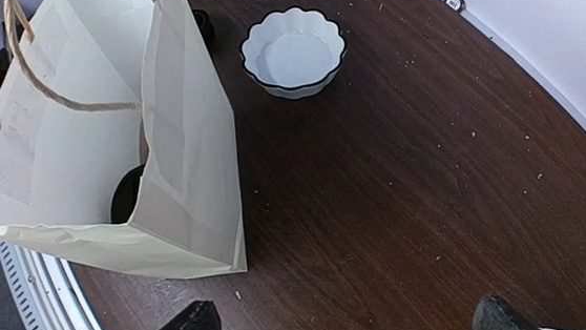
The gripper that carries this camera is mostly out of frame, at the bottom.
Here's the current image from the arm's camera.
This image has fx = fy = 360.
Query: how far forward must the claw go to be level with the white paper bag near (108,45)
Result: 22.8 centimetres
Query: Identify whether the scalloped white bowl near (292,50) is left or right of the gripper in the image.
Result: left
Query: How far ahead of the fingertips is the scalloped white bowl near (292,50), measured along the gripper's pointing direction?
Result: 43.6 centimetres
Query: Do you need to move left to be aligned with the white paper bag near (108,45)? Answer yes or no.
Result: yes
